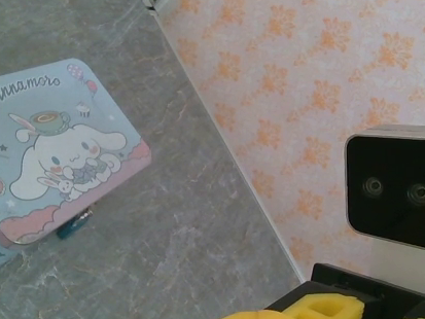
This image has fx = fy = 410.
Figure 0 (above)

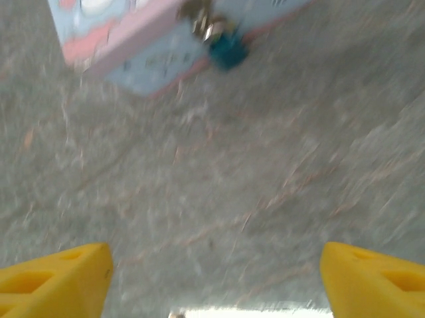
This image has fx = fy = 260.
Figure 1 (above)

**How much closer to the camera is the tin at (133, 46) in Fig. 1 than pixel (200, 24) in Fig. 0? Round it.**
60 cm.

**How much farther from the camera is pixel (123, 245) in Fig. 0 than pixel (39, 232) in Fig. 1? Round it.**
18 cm.

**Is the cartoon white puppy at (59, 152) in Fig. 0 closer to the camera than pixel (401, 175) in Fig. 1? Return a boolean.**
False

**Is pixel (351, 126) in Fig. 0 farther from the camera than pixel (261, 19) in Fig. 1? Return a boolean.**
True

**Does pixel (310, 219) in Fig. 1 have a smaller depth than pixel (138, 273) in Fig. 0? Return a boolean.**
True

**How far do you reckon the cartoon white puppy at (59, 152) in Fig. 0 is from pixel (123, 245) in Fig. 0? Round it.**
14 cm.

